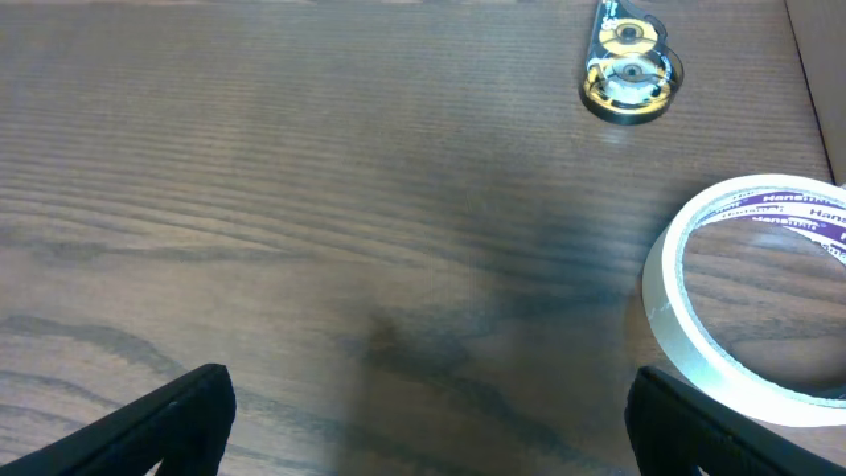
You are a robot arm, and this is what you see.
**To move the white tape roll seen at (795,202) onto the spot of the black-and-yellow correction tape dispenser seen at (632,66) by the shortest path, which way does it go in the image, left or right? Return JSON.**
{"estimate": "left"}

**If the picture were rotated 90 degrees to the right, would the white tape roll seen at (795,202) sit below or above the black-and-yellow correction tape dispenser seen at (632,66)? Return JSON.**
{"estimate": "below"}

